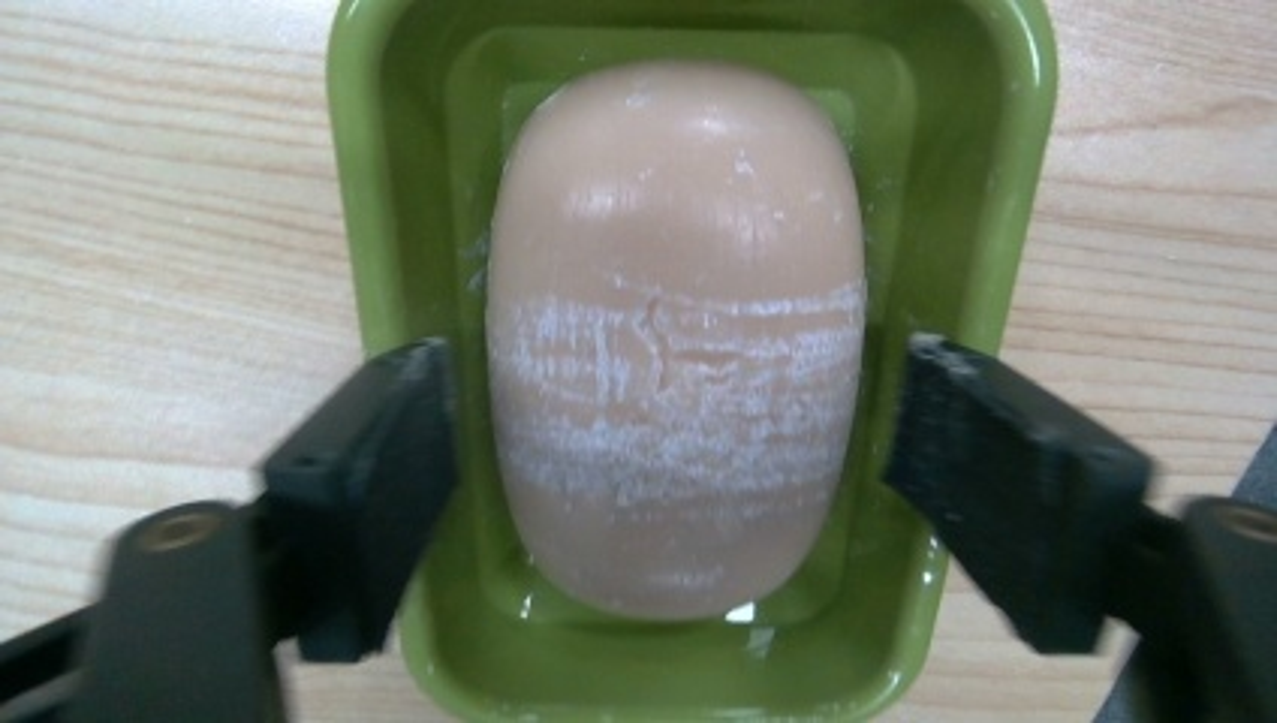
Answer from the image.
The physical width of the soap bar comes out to 5 cm.
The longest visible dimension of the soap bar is 7 cm.
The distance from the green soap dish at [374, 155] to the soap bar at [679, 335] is 5 cm.
